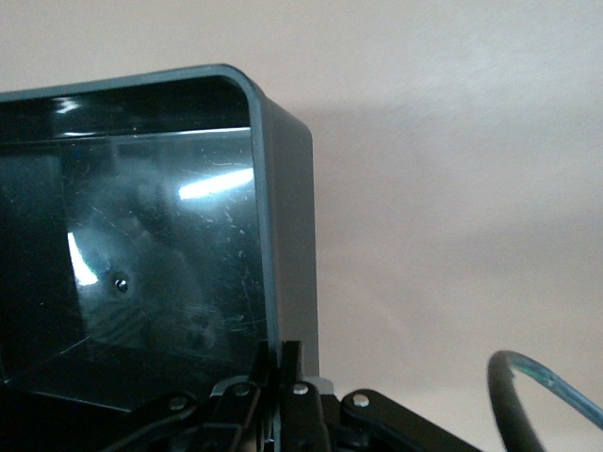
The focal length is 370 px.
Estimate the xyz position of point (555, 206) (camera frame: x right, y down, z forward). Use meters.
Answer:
(0.198, -0.016, 0.284)

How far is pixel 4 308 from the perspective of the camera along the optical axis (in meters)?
0.293

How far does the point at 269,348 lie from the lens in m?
0.143

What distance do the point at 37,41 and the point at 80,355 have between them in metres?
0.255

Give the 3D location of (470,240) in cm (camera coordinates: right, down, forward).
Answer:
(13.6, 1.1, 29.6)

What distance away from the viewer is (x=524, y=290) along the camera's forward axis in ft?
0.992

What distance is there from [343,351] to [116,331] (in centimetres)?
19.0

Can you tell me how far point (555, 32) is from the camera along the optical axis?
0.256 meters

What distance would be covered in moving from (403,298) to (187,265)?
181 millimetres

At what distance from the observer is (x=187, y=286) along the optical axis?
254mm

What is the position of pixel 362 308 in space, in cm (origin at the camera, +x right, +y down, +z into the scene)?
(5.1, 7.0, 31.7)

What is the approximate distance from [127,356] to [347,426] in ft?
0.775

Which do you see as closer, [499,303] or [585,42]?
[585,42]

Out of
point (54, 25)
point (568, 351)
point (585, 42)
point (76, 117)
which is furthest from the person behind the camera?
point (568, 351)

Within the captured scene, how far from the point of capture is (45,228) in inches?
10.55

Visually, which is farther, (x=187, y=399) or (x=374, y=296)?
(x=374, y=296)

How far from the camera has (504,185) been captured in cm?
28.3

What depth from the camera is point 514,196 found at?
0.285 m

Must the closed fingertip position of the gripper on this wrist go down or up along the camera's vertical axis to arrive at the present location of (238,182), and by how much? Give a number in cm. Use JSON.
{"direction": "up", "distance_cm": 8.8}

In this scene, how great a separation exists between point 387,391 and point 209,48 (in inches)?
12.97

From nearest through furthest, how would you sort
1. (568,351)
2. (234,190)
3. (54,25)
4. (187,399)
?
(187,399), (234,190), (54,25), (568,351)

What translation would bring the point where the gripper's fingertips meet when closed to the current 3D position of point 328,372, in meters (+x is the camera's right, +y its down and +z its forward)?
(0.033, 0.073, 0.170)

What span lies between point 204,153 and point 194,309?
0.361 ft

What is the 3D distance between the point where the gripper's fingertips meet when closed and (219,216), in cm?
10.6

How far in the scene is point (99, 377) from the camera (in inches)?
11.32

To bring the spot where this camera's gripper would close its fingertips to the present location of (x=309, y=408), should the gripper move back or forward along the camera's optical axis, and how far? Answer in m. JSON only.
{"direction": "back", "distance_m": 0.058}
